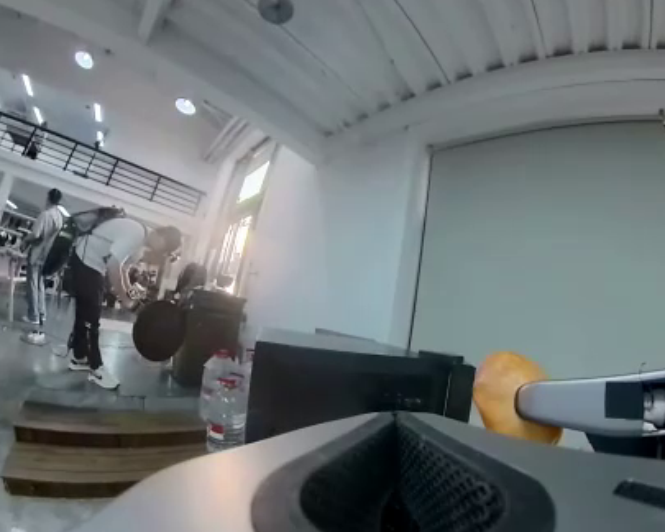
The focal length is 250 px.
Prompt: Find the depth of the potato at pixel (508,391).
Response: 0.14 m.

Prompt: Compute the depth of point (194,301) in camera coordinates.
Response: 2.24 m.

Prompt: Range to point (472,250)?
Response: 1.51 m.

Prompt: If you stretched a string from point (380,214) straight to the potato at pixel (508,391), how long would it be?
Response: 1.85 m.

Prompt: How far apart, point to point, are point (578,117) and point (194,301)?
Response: 3.42 m.

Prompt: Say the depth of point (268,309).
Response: 2.79 m.

